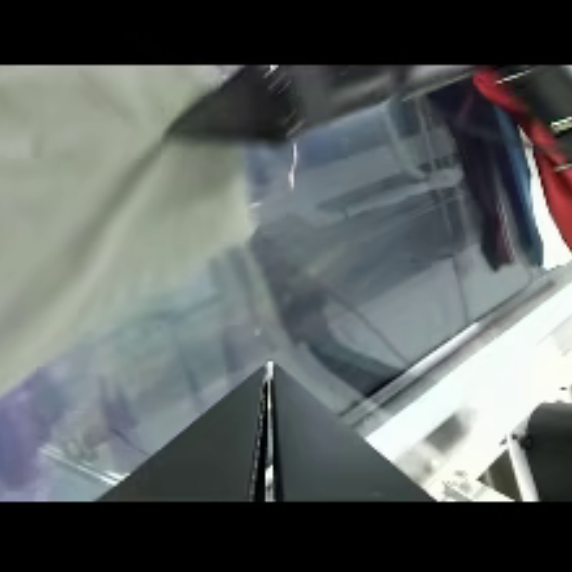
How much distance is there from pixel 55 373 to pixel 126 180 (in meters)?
0.147

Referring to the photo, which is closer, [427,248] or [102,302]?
[102,302]

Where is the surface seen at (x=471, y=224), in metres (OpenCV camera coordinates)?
(0.220, -0.072, 0.747)

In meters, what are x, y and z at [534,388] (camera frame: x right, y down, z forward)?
(0.315, 0.131, 0.800)

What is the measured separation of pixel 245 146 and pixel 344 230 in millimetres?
136

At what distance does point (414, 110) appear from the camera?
0.684m

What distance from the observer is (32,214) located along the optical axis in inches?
16.21

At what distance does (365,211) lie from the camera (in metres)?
0.632

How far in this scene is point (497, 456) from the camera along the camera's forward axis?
0.726 meters

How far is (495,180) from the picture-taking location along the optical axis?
0.779 meters

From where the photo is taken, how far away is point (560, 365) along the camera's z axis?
848 millimetres

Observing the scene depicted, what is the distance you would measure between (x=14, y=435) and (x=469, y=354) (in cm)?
51.4

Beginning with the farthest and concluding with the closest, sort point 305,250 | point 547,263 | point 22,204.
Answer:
point 547,263, point 305,250, point 22,204

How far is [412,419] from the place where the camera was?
656 mm

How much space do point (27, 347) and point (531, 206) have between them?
63.4cm

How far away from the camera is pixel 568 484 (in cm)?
72.6

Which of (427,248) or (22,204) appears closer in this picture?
(22,204)

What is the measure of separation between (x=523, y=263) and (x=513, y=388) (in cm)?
16.2

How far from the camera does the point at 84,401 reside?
43.8cm

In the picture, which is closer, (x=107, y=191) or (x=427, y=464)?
(x=107, y=191)

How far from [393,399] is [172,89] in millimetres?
379

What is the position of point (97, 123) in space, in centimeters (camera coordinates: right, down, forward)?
(-13.4, -11.6, 44.1)

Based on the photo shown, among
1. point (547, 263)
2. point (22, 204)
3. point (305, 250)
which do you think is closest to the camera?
point (22, 204)
